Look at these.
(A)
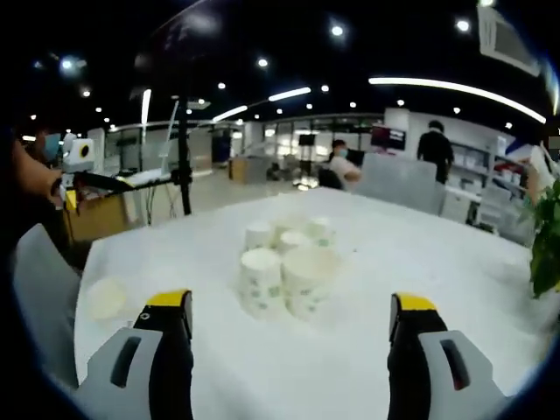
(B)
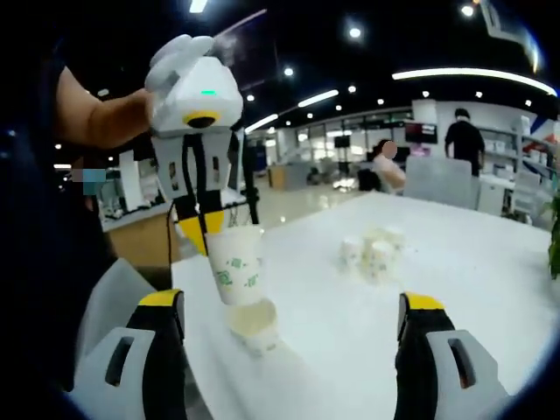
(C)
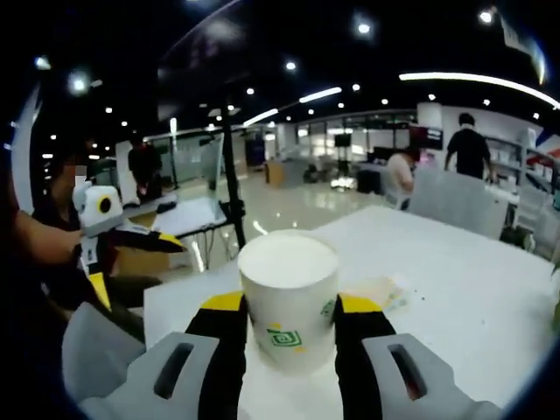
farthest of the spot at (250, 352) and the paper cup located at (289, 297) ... spot at (250, 352)
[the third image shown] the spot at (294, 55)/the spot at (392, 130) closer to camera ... spot at (294, 55)
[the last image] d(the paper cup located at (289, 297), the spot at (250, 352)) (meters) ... 0.30
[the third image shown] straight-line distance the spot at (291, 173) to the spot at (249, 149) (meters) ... 1.73
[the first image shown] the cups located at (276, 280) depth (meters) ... 0.22
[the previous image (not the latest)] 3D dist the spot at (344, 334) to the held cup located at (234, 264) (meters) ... 0.22
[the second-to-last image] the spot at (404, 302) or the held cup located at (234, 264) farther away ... held cup located at (234, 264)
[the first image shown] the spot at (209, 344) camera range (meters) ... 0.17
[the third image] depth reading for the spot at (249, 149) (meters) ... 5.82
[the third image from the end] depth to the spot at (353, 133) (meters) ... 4.98
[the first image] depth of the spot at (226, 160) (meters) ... 5.68
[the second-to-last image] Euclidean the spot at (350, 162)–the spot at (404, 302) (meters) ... 5.56
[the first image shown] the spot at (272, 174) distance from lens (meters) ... 5.52
